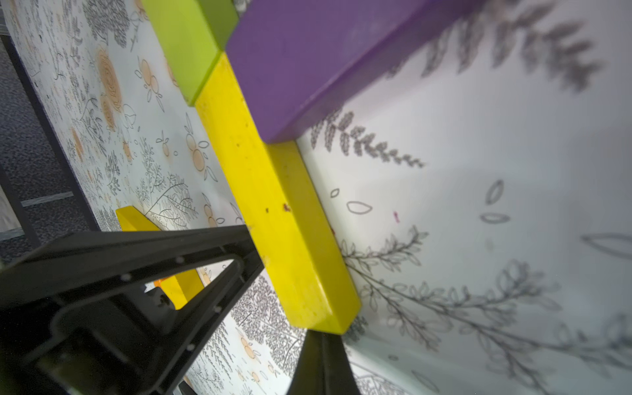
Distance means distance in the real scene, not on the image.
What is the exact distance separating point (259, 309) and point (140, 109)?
14.8 cm

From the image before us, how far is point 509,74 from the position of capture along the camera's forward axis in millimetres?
41

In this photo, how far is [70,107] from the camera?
0.946ft

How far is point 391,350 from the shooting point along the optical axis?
0.259ft

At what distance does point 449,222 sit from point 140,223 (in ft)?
0.859

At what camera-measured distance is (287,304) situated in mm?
86

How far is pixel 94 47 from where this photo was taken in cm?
16.9

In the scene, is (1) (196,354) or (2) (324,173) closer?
(2) (324,173)

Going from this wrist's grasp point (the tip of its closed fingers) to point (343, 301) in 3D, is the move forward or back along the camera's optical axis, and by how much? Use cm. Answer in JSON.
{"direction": "back", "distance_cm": 2.0}

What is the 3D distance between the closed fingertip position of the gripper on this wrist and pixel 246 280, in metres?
0.037

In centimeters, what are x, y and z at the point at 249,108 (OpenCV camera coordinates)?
(-2.0, -2.4, 6.4)

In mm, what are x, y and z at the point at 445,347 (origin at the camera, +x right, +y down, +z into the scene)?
(38, 41, 66)

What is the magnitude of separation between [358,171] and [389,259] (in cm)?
2.7

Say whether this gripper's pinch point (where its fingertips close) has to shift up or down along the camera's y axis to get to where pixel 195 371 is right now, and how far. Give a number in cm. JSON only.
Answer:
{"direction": "down", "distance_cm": 17.9}

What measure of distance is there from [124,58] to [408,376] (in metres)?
0.220

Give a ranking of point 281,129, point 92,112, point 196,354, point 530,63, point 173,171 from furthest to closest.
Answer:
point 92,112, point 173,171, point 196,354, point 281,129, point 530,63

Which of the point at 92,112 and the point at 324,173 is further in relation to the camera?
the point at 92,112

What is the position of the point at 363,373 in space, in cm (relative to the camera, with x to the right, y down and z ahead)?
(1.8, 6.7, 9.2)

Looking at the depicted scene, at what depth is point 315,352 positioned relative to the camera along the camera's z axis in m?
0.071

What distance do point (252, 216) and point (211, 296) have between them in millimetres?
42

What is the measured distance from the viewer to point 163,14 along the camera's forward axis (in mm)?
75

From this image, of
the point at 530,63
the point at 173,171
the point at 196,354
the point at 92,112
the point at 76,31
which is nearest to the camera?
the point at 530,63

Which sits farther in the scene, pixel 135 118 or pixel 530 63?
pixel 135 118

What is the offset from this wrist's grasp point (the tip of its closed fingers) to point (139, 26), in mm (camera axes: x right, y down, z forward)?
(-97, -137, 23)

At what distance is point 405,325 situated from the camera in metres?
0.072

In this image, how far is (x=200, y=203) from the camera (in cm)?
13.8

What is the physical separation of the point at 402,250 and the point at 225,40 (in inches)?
3.13
